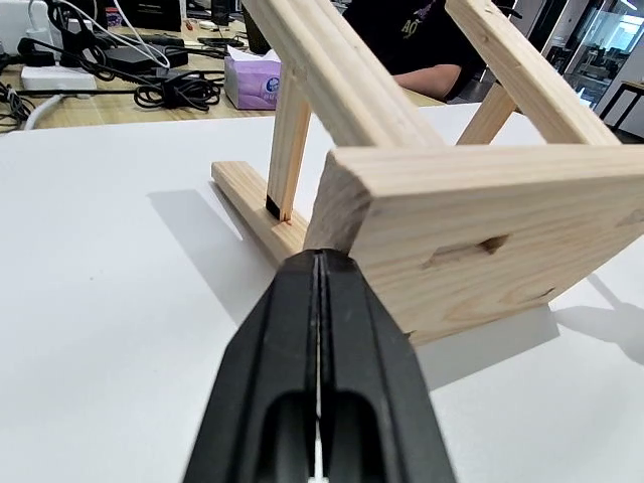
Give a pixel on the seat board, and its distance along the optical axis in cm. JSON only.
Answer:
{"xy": [483, 231], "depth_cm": 11.7}

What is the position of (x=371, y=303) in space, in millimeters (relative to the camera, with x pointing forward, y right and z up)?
(69, 11, -12)

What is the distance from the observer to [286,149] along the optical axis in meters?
0.200

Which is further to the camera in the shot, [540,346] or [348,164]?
[540,346]

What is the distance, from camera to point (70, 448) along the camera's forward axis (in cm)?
13.6

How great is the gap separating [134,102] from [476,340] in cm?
56.0

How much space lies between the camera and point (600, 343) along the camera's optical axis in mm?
244

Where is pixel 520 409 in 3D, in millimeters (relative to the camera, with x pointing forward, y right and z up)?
(188, 123, -98)

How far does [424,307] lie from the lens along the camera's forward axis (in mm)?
158

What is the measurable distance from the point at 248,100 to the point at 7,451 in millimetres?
503

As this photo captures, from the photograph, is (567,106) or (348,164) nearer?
(348,164)

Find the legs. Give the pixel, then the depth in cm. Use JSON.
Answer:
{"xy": [342, 70], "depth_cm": 12.9}

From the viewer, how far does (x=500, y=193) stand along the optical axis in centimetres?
10.1

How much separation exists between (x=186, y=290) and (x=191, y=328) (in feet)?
0.104

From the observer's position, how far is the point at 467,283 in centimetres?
15.7

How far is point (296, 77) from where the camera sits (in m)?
0.144

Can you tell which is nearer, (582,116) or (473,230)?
(473,230)

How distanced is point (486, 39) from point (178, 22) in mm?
1139

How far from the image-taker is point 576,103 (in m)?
0.187
